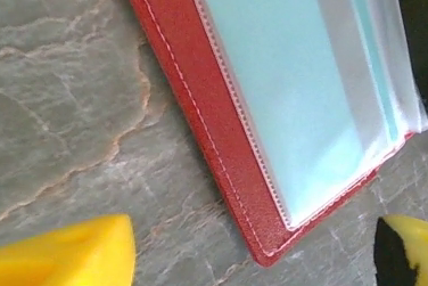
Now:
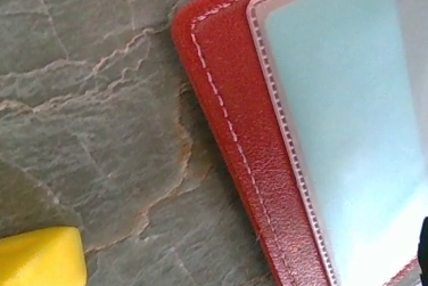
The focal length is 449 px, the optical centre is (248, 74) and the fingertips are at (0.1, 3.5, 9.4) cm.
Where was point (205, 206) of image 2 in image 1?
[164, 138]
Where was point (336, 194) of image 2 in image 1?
[275, 130]
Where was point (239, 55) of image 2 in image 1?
[183, 13]
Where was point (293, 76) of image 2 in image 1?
[229, 32]
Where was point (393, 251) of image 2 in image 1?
[327, 181]
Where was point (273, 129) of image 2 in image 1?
[217, 76]
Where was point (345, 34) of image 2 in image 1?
out of view
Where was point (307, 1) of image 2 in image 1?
out of view
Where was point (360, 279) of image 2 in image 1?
[300, 205]
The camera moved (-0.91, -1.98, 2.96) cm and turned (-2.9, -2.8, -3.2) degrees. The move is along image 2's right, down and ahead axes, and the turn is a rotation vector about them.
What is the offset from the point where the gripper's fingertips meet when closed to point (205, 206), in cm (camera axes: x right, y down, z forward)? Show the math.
Same point in image 1: (164, 138)
Lens distortion: small
With the camera's turn undone = (164, 138) rotated by (2.9, 2.8, 3.2) degrees = (184, 110)
Parallax in y = 110 - 206 = -96 px
Pixels from centre = 110 - 74 = 36 px
Depth = (focal length · move down - pixels from centre · move ahead) / parallax = (449 · (-1.98) - 36 · 2.96) / (-96) = (-889.02 - 106.56) / (-96) = -995.58 / (-96) = 10.4 cm
Right of the camera = (x - centre x) · depth / focal length = (205 - 248) · 10.4 / 449 = -1.0 cm
Down from the camera = (y - centre y) · depth / focal length = (206 - 74) · 10.4 / 449 = 3.1 cm
From the fingertips = (right, down, depth) - fingertips = (-1.0, 3.1, 10.4) - (0.1, 3.5, 9.4) = (-1.1, -0.4, 1.0) cm
Between the fingers? maybe
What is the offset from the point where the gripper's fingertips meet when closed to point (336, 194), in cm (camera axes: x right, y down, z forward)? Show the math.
Same point in image 1: (275, 130)
Lens distortion: small
With the camera's turn undone = (275, 130) rotated by (2.9, 2.8, 3.2) degrees = (294, 109)
Parallax in y = 109 - 194 = -85 px
Pixels from centre = 109 - 74 = 35 px
Depth = (focal length · move down - pixels from centre · move ahead) / parallax = (449 · (-1.98) - 35 · 2.96) / (-85) = (-889.02 - 103.6) / (-85) = -992.62 / (-85) = 11.7 cm
Right of the camera = (x - centre x) · depth / focal length = (336 - 248) · 11.7 / 449 = 2.3 cm
Down from the camera = (y - centre y) · depth / focal length = (194 - 74) · 11.7 / 449 = 3.1 cm
From the fingertips = (right, down, depth) - fingertips = (2.3, 3.1, 11.7) - (0.1, 3.5, 9.4) = (2.2, -0.4, 2.3) cm
Between the fingers? no
